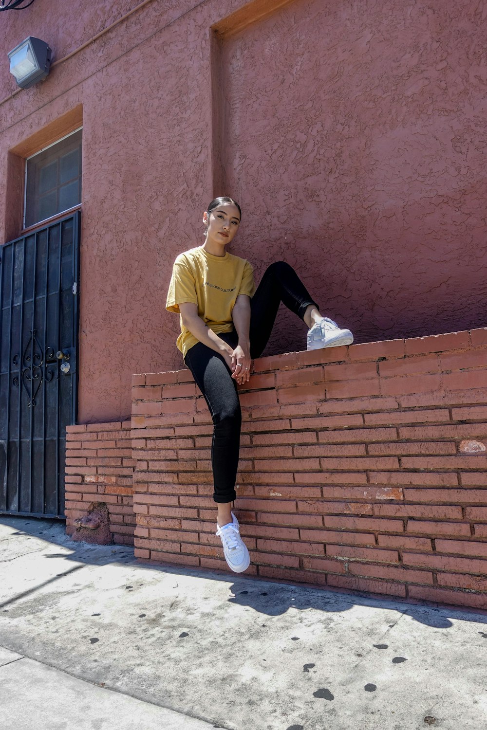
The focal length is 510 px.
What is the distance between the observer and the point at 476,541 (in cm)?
182

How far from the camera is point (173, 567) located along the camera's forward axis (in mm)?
2613

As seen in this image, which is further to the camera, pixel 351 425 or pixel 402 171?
pixel 402 171

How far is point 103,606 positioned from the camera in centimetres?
218

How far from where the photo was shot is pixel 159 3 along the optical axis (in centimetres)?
381

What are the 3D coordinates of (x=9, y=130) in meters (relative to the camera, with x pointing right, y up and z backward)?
(-2.33, 2.33, -5.07)

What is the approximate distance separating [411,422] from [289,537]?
0.75 meters

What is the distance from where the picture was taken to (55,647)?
1.84 meters

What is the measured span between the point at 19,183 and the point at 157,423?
3.59 m

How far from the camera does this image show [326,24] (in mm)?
3059

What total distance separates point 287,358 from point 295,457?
1.48ft

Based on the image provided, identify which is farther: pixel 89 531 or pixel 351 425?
pixel 89 531

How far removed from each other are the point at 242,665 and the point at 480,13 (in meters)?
3.11

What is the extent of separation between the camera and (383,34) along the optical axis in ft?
9.28

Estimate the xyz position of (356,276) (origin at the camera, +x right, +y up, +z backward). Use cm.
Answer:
(61, 48, -276)

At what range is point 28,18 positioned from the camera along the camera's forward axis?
506 cm

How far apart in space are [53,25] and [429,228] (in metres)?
4.29

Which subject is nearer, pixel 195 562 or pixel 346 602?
pixel 346 602

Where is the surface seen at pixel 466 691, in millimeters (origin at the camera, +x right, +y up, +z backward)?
(581, -852, -1326)

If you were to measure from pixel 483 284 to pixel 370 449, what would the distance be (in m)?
1.00

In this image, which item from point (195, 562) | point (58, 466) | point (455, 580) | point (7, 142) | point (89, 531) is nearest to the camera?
point (455, 580)

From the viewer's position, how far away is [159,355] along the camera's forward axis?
341cm

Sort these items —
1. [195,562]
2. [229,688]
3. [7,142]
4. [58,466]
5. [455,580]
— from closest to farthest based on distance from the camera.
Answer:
[229,688] < [455,580] < [195,562] < [58,466] < [7,142]
